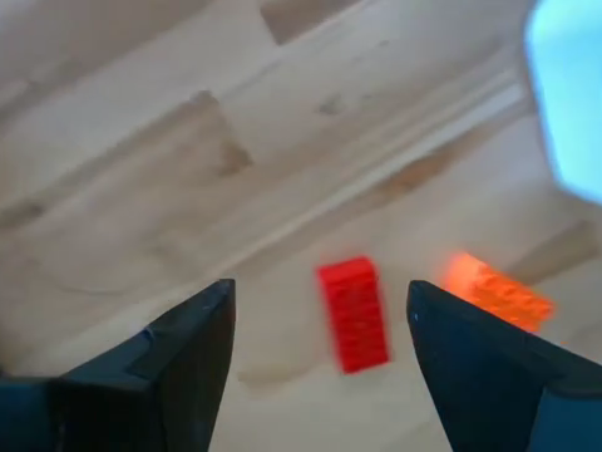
Operator: Between the spot at <93, 260> and the spot at <588, 70>, what's the distance?
1) 38 cm
2) 26 cm
Robot: 2
Operator: What distance separates the spot at <588, 70> from the camera?
1) 5 cm
2) 19 cm
3) 10 cm
4) 3 cm
Robot: 2
Operator: Say whether the spot at <255, 330> sits closer to the lens than the spot at <346, 77> does.
1) Yes
2) No
Robot: 2
